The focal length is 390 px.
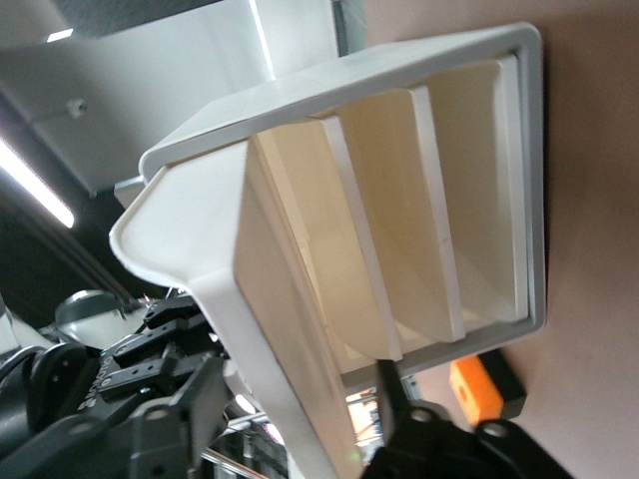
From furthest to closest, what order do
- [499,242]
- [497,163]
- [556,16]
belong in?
[499,242] → [497,163] → [556,16]

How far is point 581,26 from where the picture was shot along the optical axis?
240 mm

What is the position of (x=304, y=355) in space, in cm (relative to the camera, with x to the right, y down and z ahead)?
(-0.9, 5.3, 18.2)

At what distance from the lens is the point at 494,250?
400mm

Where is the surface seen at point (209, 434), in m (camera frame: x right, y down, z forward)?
(-0.039, 0.066, 0.133)

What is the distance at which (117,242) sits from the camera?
0.494ft

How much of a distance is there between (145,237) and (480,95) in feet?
0.920

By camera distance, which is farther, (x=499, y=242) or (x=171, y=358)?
(x=499, y=242)

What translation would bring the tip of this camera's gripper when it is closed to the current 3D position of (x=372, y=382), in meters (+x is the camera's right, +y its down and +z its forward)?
(0.062, 0.080, 0.230)

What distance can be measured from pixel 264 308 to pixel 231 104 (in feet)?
1.102

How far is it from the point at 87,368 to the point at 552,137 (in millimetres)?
451

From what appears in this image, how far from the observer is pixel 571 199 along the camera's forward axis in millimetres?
295

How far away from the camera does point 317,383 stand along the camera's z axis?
196 mm

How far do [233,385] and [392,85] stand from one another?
0.230 meters

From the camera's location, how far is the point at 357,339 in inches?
16.18

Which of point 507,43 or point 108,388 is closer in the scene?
point 507,43

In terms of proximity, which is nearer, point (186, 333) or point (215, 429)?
point (215, 429)

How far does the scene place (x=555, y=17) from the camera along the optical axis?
25.7 cm

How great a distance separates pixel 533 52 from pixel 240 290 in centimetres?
27.4

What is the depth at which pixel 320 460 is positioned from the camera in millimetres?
151

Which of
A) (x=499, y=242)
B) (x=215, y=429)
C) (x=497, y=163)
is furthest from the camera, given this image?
(x=499, y=242)

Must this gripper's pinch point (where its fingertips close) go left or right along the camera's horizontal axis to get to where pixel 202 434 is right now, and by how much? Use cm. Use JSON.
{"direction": "left", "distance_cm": 2.9}

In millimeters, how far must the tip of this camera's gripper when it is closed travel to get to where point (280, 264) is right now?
72

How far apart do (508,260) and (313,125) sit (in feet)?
0.748

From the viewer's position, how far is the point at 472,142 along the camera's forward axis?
34.1cm

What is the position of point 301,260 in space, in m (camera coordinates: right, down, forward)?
(-0.020, 0.016, 0.365)

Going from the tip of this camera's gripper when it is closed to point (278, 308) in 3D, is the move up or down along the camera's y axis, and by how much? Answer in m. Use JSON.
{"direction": "up", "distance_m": 0.036}
